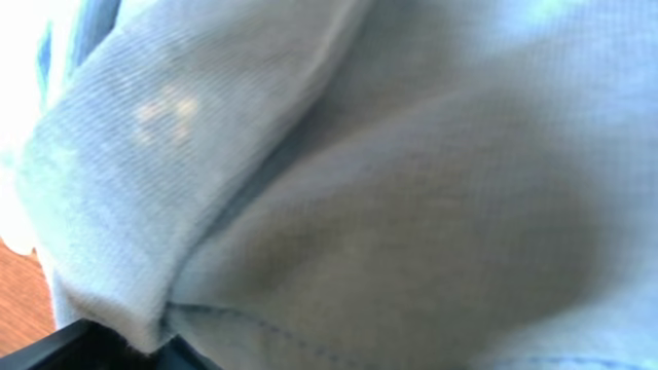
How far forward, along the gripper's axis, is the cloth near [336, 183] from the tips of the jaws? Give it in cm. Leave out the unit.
1.2
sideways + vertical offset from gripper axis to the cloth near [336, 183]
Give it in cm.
0.3 right, then 3.3 up
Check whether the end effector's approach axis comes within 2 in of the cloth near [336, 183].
yes
